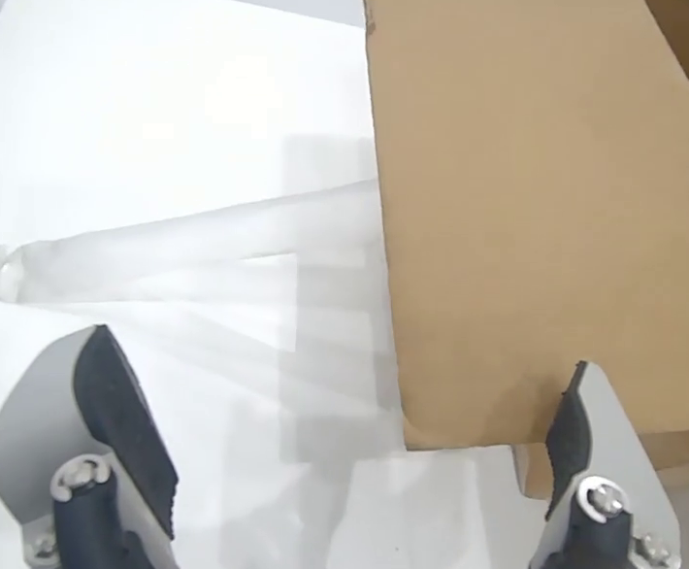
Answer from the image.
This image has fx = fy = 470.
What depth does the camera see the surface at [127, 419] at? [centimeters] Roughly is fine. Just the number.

10

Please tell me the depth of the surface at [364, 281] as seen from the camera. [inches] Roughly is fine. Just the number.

11

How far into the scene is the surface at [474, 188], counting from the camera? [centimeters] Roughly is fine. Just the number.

16

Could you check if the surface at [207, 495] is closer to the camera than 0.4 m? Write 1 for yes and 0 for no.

1

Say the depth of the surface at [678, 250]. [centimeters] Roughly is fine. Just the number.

14

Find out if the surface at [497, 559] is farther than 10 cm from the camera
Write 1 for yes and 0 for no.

1

